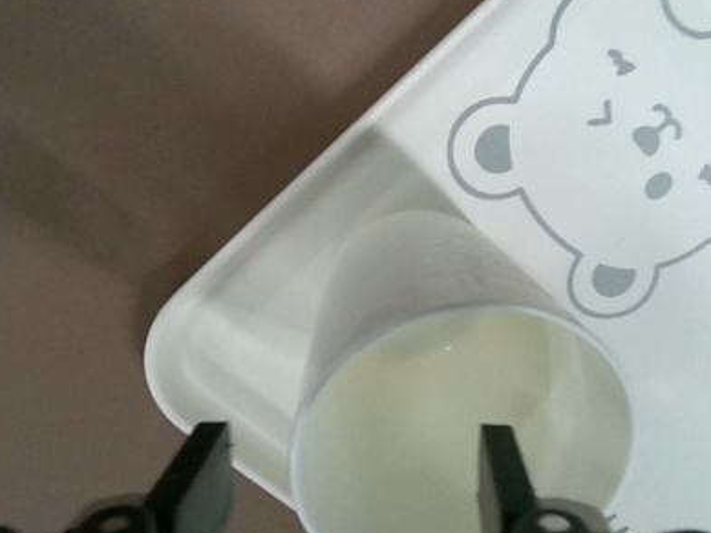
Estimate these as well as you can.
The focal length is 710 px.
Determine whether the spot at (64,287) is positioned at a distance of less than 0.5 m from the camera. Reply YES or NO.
YES
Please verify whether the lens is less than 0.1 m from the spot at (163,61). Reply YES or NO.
NO
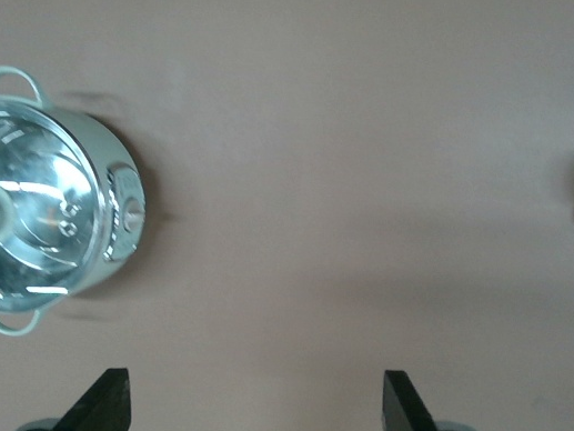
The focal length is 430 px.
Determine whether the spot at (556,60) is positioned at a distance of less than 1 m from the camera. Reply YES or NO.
YES
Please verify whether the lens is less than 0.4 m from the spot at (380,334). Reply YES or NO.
NO
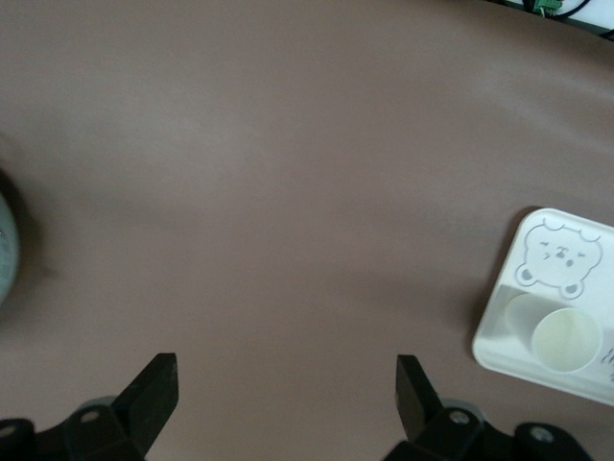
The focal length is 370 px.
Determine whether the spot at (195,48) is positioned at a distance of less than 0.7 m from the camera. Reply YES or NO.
YES
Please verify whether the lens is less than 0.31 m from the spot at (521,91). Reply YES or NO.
NO
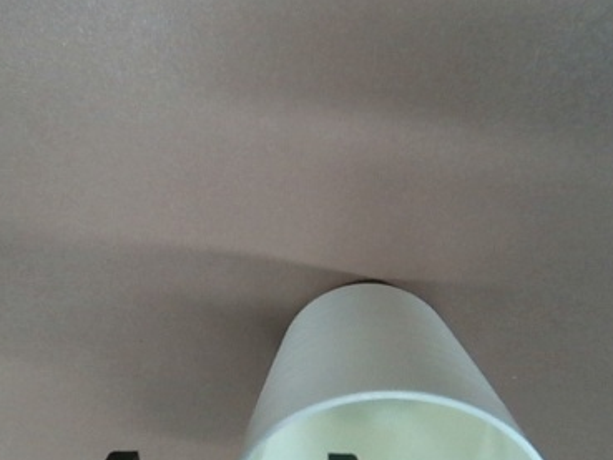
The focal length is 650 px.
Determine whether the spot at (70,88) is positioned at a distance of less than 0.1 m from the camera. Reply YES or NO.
NO
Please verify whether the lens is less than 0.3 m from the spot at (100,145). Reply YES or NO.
YES
